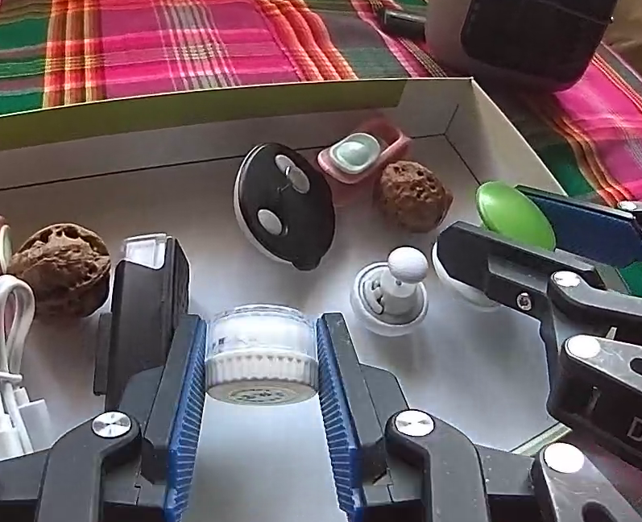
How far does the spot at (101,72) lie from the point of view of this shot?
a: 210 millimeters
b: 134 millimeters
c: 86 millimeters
a
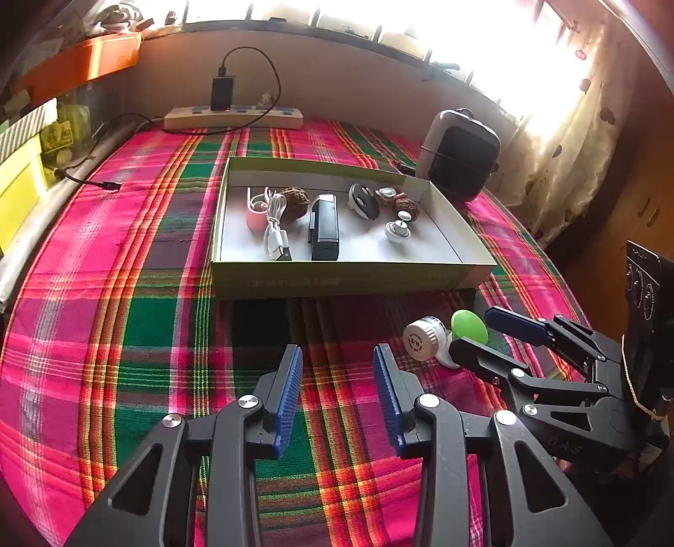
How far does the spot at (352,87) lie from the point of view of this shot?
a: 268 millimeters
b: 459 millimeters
b
